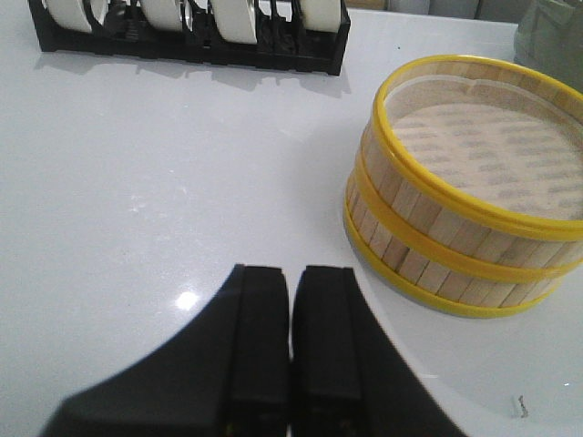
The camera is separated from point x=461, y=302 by 0.380 metres.
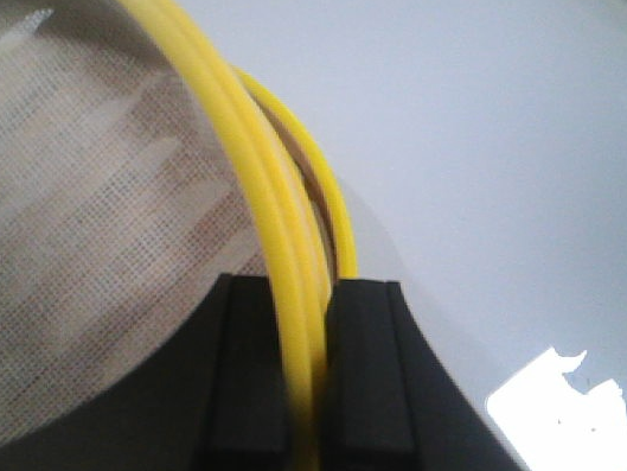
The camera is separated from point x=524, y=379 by 0.276 metres.
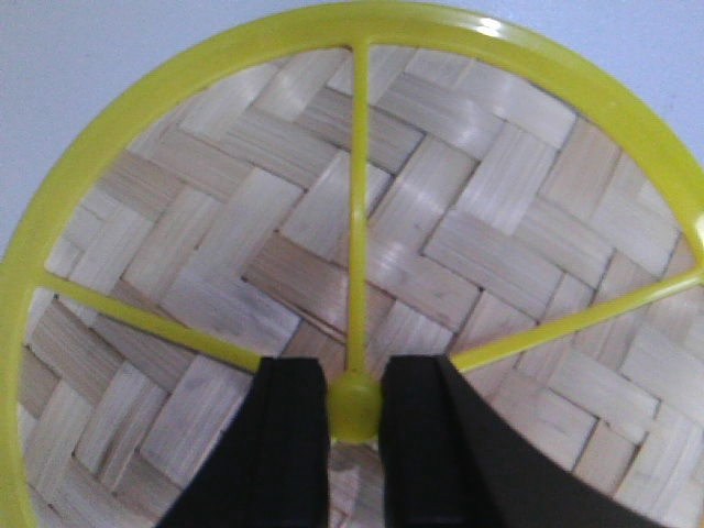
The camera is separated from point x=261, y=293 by 0.136 metres.
